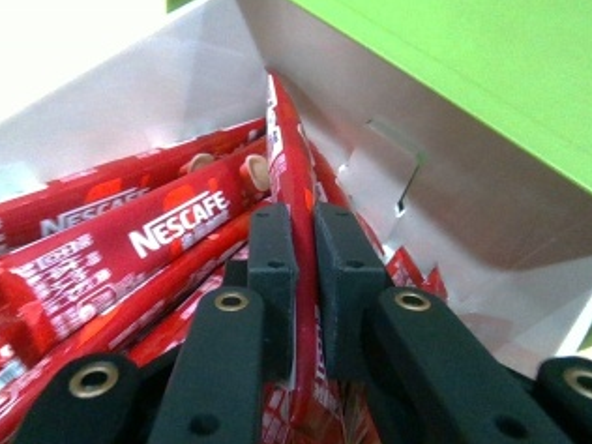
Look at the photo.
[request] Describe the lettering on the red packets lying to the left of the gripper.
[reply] White NESCAFE lettering
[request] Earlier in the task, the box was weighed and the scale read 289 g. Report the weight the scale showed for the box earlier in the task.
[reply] The scale showed 289 g for the box.
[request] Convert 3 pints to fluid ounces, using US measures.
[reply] Three US pints is 48 US fluid ounces.
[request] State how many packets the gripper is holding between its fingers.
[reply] One packet
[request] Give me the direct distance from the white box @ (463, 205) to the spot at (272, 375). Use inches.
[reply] 4.1 inches
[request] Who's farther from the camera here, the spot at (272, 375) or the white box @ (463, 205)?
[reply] The white box @ (463, 205)
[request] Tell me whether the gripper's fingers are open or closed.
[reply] The gripper is closed around a red packet.
